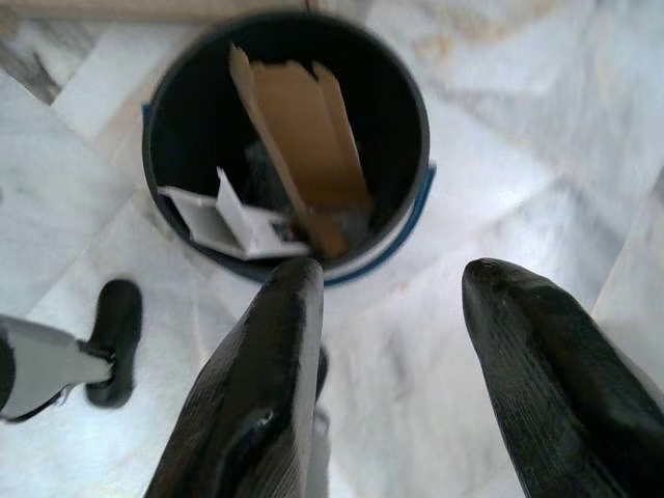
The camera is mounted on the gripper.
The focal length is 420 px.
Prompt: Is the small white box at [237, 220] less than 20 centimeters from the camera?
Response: no

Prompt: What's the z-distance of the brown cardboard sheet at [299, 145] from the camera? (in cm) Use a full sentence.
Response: The estimated depth of the brown cardboard sheet at [299, 145] from the camera is 53.4 centimeters.

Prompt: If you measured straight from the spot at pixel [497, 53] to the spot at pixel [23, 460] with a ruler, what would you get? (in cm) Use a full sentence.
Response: The spot at pixel [497, 53] and the spot at pixel [23, 460] sit about 102.0 centimeters from each other.

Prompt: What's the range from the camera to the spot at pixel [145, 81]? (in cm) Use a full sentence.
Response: Relative to the camera, the spot at pixel [145, 81] sits at a depth of 73.7 centimeters.

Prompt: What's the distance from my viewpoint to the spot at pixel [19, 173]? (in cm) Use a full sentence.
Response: From the viewpoint of this photo, the spot at pixel [19, 173] is 71.4 centimeters away.

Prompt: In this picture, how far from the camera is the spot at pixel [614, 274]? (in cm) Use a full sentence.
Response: From the lens, the spot at pixel [614, 274] is about 67.5 centimeters away.

